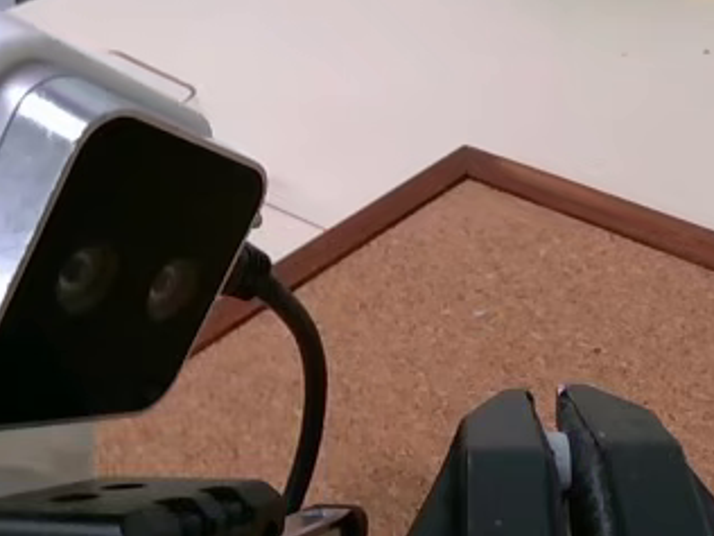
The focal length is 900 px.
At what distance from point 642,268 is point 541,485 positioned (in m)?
0.245

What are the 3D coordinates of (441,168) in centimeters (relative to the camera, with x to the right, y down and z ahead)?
(3.7, -4.2, 38.1)

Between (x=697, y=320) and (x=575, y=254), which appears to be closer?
(x=697, y=320)

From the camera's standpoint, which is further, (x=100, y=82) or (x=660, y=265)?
(x=660, y=265)

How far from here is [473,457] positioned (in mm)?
74

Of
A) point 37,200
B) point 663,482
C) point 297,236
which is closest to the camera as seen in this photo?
point 663,482

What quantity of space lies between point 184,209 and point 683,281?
0.700ft

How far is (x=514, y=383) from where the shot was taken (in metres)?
0.266

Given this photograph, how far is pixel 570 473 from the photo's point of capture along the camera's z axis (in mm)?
80

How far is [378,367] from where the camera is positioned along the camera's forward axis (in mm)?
286

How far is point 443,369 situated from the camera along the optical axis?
0.278 metres

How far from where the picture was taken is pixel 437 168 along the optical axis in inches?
15.02

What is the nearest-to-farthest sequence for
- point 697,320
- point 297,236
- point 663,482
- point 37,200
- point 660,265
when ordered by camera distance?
point 663,482
point 37,200
point 697,320
point 660,265
point 297,236

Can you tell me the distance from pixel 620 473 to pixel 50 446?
88 millimetres

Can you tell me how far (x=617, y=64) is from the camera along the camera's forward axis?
1.521 ft

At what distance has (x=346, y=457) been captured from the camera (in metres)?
0.256

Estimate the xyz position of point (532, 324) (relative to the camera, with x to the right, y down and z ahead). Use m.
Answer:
(0.058, 0.019, 0.286)

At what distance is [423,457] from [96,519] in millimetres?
158

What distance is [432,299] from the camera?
1.014 feet

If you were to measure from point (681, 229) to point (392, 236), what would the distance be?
4.30 inches

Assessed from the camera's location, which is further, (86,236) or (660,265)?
(660,265)

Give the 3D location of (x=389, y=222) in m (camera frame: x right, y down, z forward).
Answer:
(0.014, -0.017, 0.354)

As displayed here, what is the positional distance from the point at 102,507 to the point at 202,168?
0.044 meters
